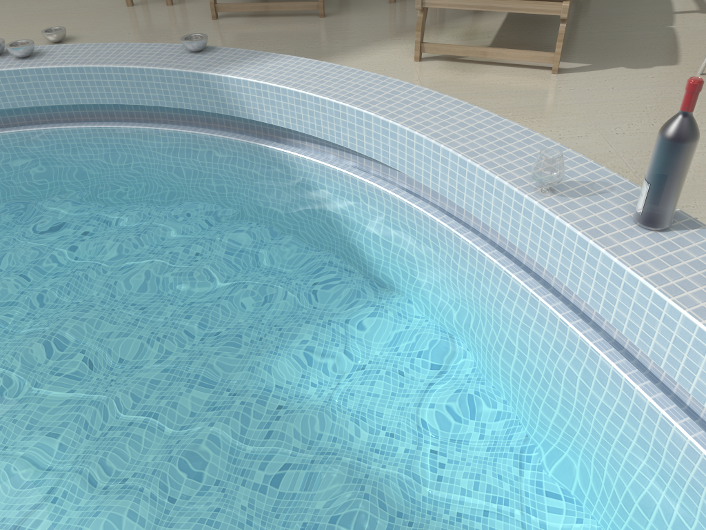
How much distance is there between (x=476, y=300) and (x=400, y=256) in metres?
0.36

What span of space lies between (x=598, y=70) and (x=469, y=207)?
1283 millimetres

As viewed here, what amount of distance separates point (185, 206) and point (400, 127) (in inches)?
38.4

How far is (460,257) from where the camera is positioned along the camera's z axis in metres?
2.27

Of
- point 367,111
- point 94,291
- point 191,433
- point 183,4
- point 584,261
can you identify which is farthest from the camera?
point 183,4

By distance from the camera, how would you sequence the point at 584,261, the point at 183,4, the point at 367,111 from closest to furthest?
the point at 584,261, the point at 367,111, the point at 183,4

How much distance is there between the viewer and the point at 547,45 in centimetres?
329

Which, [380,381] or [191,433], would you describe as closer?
[191,433]

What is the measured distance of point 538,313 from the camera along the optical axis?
79.3 inches

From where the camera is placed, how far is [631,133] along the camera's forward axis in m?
2.44

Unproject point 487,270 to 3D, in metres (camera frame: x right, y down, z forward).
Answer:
(0.49, 0.02, 2.20)

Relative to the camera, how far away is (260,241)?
240 cm

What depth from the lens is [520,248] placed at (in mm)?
2071

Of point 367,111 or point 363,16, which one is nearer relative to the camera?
point 367,111

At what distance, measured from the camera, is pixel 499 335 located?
1.94 metres

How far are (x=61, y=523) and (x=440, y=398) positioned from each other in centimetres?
103

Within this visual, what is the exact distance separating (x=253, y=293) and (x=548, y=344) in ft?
3.29

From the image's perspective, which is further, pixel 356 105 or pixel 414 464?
pixel 356 105

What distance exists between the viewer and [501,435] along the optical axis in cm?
165

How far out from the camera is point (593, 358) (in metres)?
1.85

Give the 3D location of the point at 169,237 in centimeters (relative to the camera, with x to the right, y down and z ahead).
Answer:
(-73, -11, 245)

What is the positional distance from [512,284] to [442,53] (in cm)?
151

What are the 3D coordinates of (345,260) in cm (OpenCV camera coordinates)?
(-3, -2, 228)
